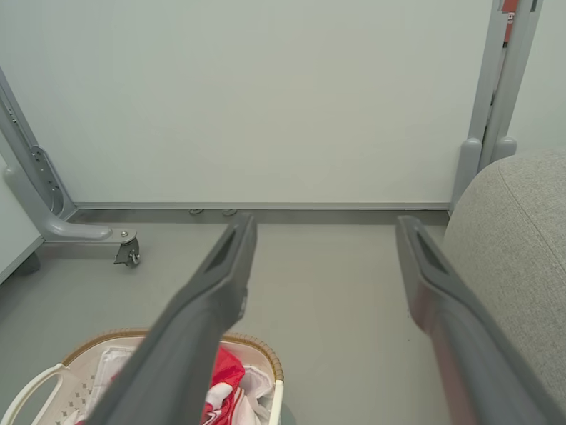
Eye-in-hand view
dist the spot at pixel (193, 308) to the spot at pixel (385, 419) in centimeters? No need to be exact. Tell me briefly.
53 cm

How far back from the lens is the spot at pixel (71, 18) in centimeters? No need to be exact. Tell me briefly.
66 cm from the camera.

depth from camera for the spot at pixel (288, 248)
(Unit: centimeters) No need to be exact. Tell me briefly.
Maybe 82 cm.

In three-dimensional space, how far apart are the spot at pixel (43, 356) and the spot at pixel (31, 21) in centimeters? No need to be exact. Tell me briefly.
~63 cm

